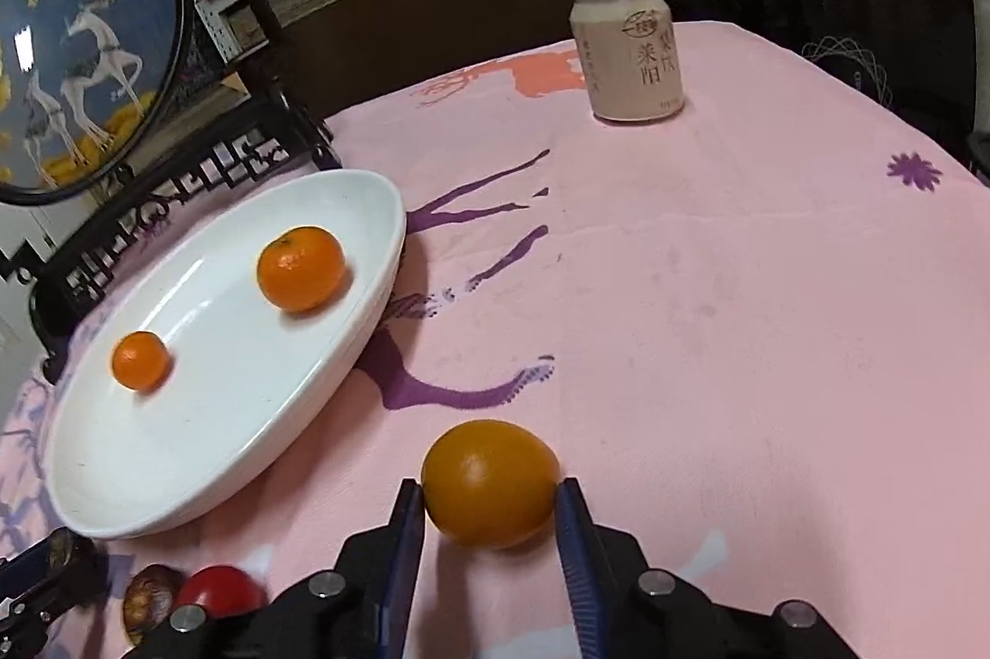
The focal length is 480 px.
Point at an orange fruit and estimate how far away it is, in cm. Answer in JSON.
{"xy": [489, 481], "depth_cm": 11.5}
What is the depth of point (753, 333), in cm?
14.9
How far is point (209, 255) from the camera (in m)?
0.30
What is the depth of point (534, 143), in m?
0.29
